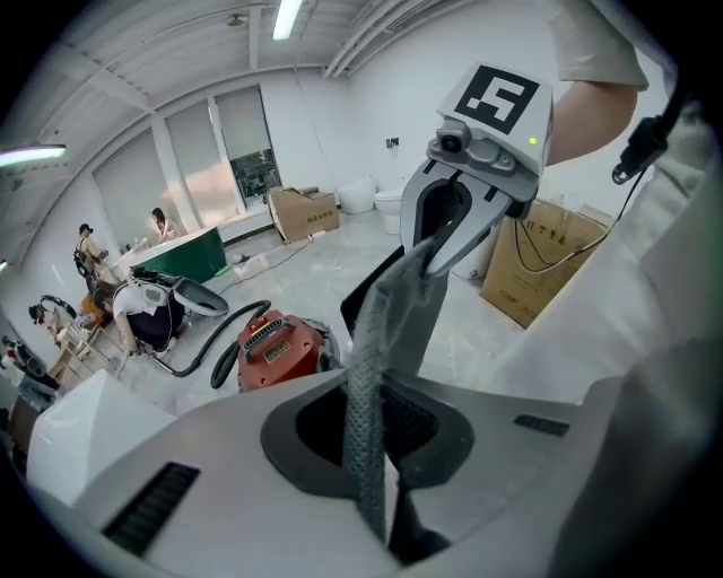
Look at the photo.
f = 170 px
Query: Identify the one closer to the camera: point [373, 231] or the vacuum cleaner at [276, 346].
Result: vacuum cleaner at [276, 346]
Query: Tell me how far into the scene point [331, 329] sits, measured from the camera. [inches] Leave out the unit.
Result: 37
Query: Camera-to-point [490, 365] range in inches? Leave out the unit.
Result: 25
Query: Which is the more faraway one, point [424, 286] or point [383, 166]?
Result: point [383, 166]
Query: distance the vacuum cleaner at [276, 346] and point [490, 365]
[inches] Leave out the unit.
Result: 35
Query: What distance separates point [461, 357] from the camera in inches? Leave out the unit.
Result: 28
